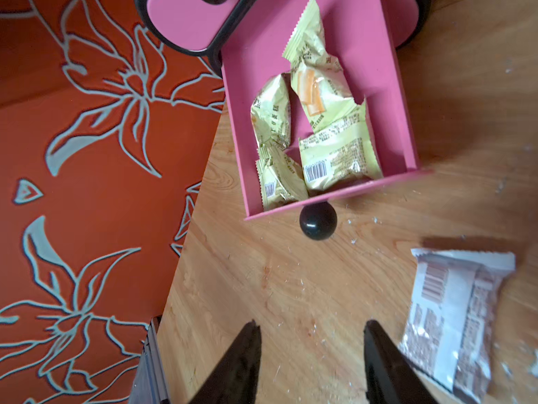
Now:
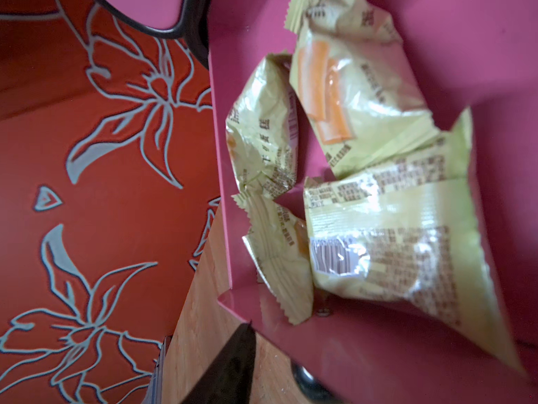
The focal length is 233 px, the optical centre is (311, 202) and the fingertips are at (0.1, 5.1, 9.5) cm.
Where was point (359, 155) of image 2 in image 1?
[327, 120]
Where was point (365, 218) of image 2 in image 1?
[331, 146]
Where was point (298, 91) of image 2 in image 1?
[297, 91]
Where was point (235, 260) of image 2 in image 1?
[250, 198]
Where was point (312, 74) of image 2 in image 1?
[305, 83]
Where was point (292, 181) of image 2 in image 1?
[288, 143]
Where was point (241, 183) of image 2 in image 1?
[260, 143]
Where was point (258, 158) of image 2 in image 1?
[268, 129]
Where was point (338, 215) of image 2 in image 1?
[319, 149]
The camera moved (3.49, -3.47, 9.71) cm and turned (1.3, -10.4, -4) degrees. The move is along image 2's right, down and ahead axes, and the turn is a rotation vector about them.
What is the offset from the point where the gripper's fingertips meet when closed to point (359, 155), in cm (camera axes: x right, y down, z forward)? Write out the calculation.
Match in image 1: (327, 120)
Lens distortion: small, but non-square pixels can throw off triangulation
Depth by eye ≈ 8.1 cm
Right of the camera = (x - centre x) * depth / focal length = (359 - 311) * 8.1 / 233 = 1.7 cm
Down from the camera = (y - centre y) * depth / focal length = (155 - 202) * 8.1 / 233 = -1.6 cm
Offset = (right, down, depth) - fingertips = (1.7, -1.6, 8.1) - (0.1, 5.1, 9.5) = (1.6, -6.7, -1.4) cm
Between the fingers? no
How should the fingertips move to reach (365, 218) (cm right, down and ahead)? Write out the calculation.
Match in image 1: (331, 146)
Lens distortion: small, but non-square pixels can throw off triangulation
Depth by eye ≈ 7.7 cm
Right of the camera = (x - centre x) * depth / focal length = (365 - 311) * 7.7 / 233 = 1.8 cm
Down from the camera = (y - centre y) * depth / focal length = (218 - 202) * 7.7 / 233 = 0.5 cm
Offset = (right, down, depth) - fingertips = (1.8, 0.5, 7.7) - (0.1, 5.1, 9.5) = (1.7, -4.6, -1.8) cm
Between the fingers? no
